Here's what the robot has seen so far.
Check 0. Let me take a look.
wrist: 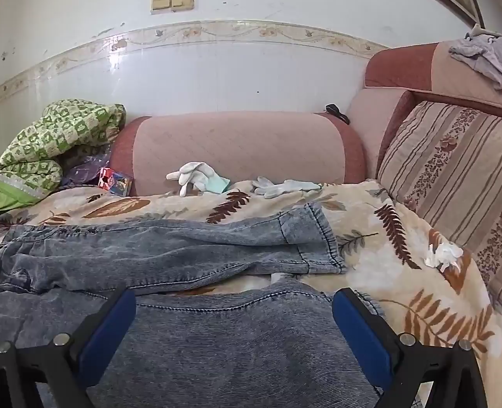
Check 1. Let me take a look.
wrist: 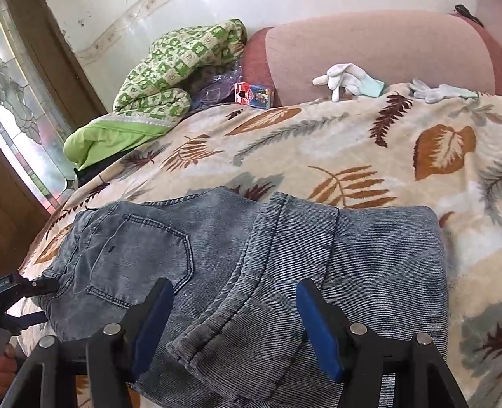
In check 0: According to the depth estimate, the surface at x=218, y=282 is 301 mm from the camera.
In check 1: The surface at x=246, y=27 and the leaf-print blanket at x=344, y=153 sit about 715 mm from each other.
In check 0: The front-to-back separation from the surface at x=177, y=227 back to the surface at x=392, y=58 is 295 mm.
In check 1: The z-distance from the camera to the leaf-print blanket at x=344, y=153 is 314 mm.
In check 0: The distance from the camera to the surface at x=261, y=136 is 670 mm.
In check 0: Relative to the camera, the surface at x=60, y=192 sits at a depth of 525 mm.
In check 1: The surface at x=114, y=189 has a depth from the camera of 514 mm.
